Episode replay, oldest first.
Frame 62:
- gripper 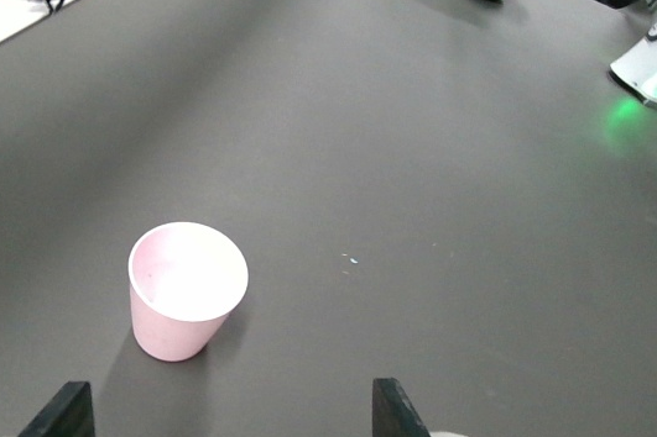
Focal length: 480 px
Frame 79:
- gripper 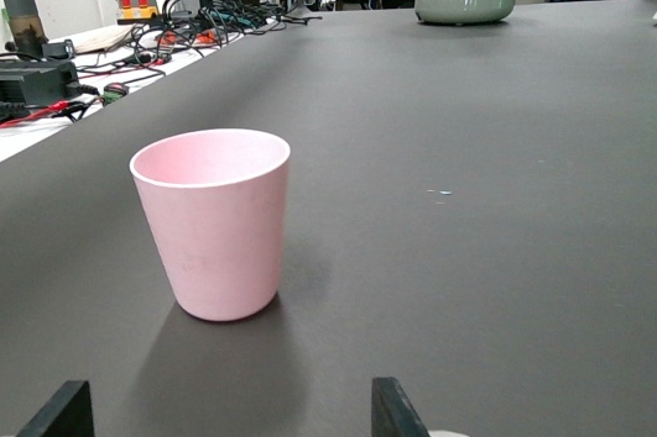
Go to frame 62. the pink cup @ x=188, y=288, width Around 7.1 cm
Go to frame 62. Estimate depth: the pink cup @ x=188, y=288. Around 36.4 cm
